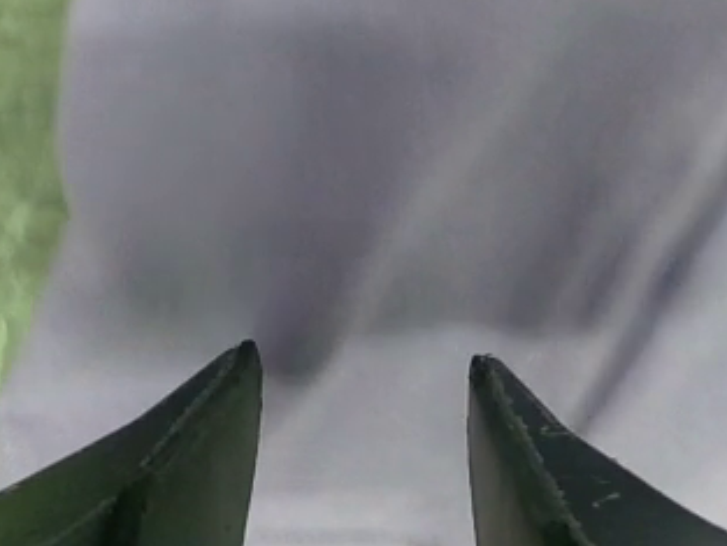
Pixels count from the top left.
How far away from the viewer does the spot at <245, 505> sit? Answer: 13.8cm
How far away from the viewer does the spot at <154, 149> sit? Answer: 13.8cm
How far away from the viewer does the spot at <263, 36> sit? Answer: 12.9cm
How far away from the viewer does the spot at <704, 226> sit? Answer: 16.8cm
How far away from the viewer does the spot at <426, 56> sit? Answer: 13.6cm
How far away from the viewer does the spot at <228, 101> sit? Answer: 13.5cm
